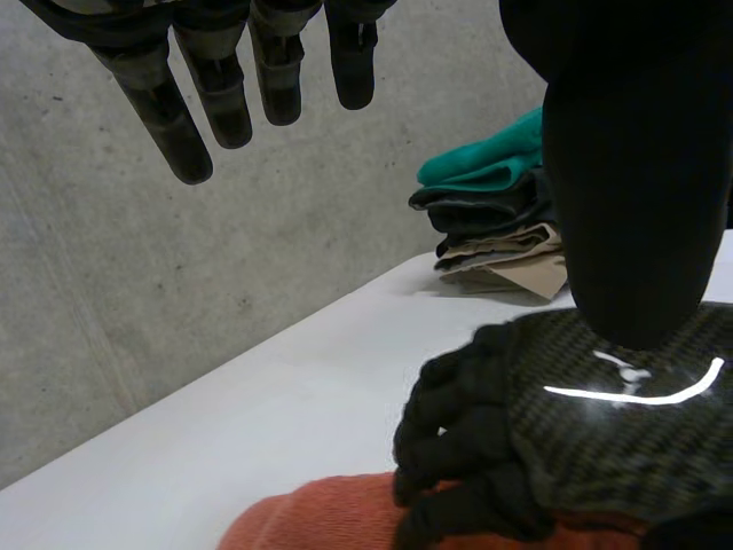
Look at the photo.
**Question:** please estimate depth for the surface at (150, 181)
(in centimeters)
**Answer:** 64.8

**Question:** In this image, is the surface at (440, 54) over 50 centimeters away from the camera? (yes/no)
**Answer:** yes

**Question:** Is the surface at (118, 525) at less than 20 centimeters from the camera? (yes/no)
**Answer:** no

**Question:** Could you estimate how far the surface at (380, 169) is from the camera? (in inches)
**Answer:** 37.4

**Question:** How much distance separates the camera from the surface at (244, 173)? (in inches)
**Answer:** 29.3

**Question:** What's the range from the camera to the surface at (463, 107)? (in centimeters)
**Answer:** 114.0

